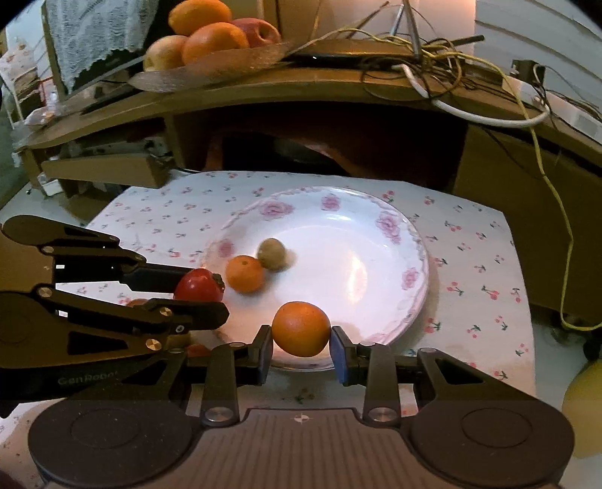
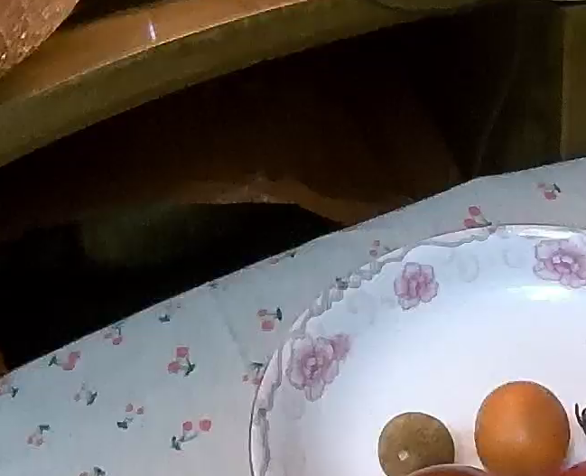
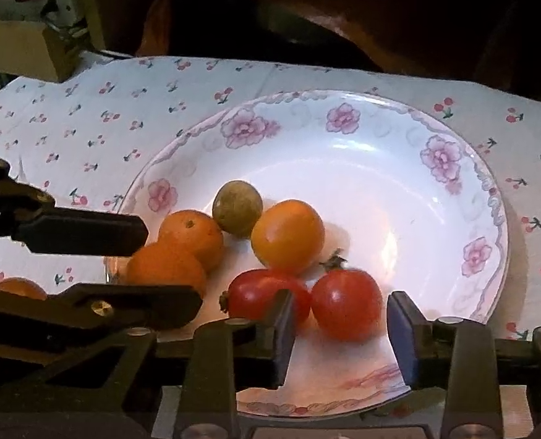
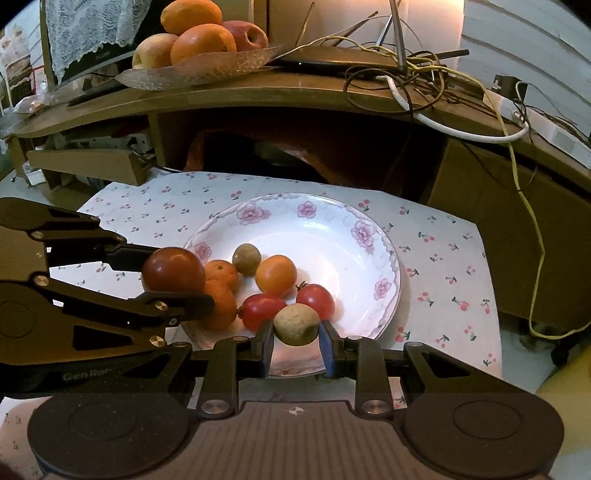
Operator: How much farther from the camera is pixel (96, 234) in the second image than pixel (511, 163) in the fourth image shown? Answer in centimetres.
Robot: 19.4 centimetres.
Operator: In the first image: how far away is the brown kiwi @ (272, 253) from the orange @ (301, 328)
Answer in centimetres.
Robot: 10.2 centimetres.
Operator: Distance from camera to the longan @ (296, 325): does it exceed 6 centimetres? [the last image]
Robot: Yes.
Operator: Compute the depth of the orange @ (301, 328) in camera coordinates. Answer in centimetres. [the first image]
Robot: 13.8 centimetres.
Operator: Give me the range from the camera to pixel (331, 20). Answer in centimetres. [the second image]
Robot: 28.7 centimetres.
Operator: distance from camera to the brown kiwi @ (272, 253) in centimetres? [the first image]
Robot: 22.8 centimetres.
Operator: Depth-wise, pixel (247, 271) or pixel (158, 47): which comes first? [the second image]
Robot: Pixel (158, 47).
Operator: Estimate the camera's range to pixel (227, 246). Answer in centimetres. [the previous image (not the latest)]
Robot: 22.9 centimetres.
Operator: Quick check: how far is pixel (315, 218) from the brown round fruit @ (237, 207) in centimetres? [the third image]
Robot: 4.1 centimetres.
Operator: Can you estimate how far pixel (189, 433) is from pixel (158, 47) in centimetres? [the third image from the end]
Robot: 15.7 centimetres.
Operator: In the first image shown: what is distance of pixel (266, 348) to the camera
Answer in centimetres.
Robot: 11.5 centimetres.
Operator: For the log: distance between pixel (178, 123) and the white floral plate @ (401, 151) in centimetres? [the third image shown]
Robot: 15.9 centimetres.
